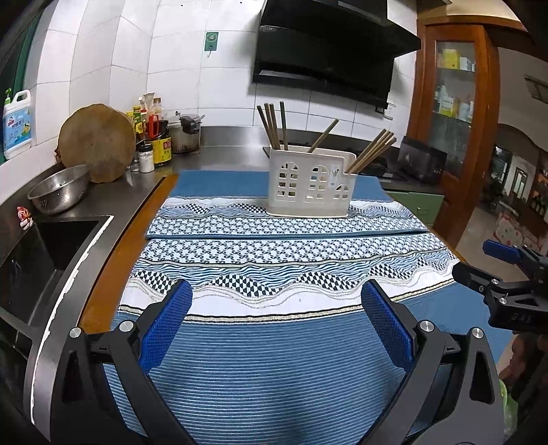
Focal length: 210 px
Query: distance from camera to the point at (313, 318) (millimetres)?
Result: Looks like 248 mm.
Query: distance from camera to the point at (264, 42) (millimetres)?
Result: Looks like 821 mm.
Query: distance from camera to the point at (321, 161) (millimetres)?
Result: Looks like 397 mm.
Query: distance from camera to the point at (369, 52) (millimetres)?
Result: Looks like 896 mm.
